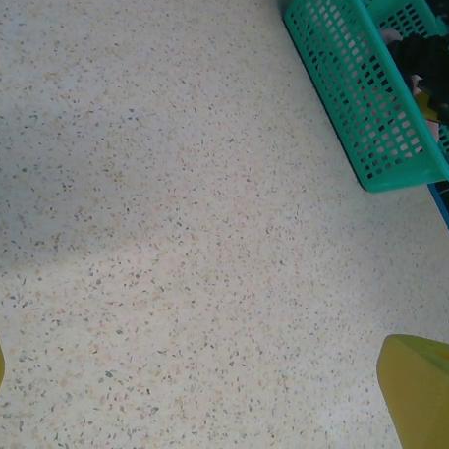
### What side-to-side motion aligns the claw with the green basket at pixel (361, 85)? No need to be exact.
20 cm to the right, roughly.

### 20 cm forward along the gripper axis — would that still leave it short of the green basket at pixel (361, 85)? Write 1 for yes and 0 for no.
1

